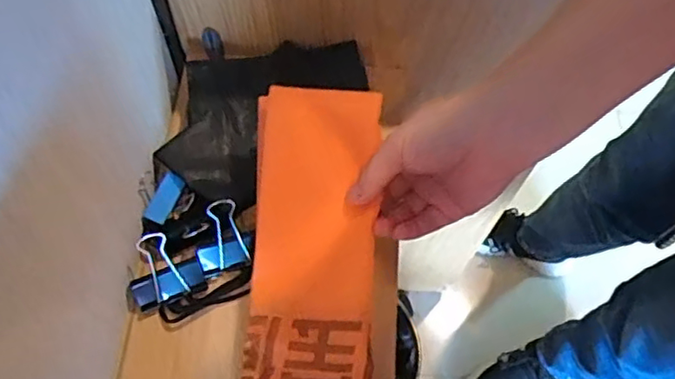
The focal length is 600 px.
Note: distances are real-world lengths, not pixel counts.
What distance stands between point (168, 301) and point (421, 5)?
29.9 centimetres

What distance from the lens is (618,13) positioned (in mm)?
347

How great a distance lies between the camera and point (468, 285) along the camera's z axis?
116.5 centimetres

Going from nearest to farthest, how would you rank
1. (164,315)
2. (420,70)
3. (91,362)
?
(91,362)
(164,315)
(420,70)

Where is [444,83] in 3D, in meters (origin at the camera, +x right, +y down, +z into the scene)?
(0.097, -0.096, 0.547)

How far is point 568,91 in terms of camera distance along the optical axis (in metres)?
0.362

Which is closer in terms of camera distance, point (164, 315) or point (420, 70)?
point (164, 315)

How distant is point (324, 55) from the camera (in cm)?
52.7

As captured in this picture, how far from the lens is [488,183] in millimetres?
387

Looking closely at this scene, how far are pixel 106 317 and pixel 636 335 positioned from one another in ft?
1.721

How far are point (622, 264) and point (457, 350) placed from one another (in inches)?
13.76

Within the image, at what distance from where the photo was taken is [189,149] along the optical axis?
48.0 centimetres

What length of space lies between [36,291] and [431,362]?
926 mm

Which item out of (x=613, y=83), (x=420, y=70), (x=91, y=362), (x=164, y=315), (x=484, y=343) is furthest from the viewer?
(x=484, y=343)

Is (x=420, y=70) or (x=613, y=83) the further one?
(x=420, y=70)

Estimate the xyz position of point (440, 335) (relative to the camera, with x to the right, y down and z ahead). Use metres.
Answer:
(0.195, 0.278, 1.145)

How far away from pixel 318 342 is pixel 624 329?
40.9cm

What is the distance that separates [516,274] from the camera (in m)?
1.167

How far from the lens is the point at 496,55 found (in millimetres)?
507

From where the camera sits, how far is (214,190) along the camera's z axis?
0.468 metres

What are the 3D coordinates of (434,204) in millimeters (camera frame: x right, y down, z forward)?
(69, 11, 429)

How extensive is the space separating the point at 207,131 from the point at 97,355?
18.9cm

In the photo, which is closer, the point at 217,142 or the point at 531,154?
the point at 531,154
